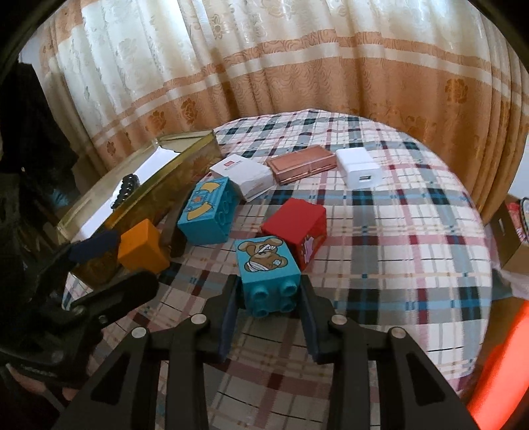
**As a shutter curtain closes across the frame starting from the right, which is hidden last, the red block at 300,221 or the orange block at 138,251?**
the orange block

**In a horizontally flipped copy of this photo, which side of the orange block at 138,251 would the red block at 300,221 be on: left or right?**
left

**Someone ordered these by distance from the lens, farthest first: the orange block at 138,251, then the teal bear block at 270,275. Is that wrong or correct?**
correct

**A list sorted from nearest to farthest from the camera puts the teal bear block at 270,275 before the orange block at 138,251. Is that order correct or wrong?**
correct

